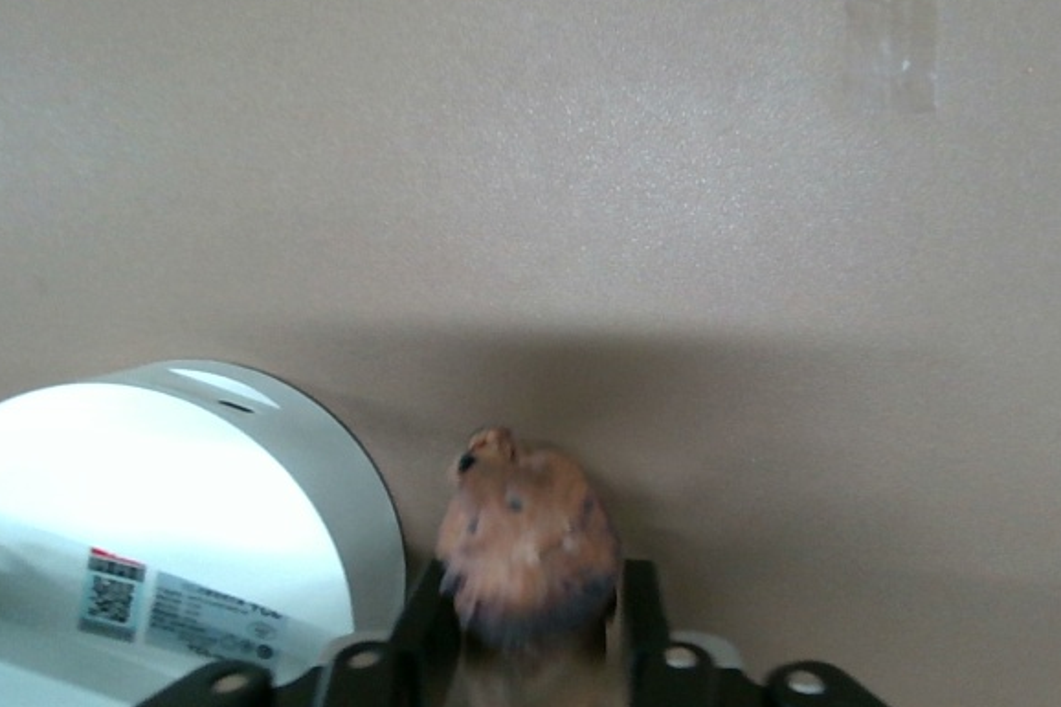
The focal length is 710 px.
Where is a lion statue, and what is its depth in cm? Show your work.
Position in the image: (525, 555)
Endpoints: (454, 600), (621, 593)
Apparent span = √((621 - 454)² + (600 - 593)²) = 167 px
True span ≈ 3.3 cm
Depth = focal length × true span / apparent span = 710 × 3.3 / 167 = 14.0 cm
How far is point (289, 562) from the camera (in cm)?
16.7
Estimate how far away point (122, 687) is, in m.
0.172
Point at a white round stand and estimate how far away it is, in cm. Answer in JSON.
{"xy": [193, 527], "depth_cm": 16.7}
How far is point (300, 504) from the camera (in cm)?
16.2
